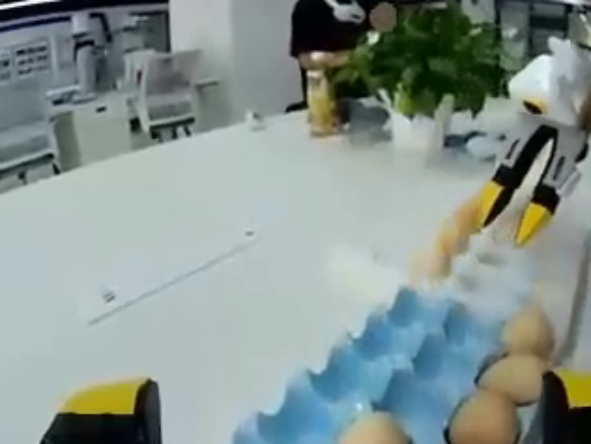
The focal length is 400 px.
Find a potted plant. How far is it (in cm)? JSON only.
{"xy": [436, 66], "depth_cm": 71.5}
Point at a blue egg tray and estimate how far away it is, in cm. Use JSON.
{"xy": [412, 366], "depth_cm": 24.3}
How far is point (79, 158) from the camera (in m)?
2.09
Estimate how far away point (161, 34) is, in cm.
546.8
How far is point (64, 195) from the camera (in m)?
0.63
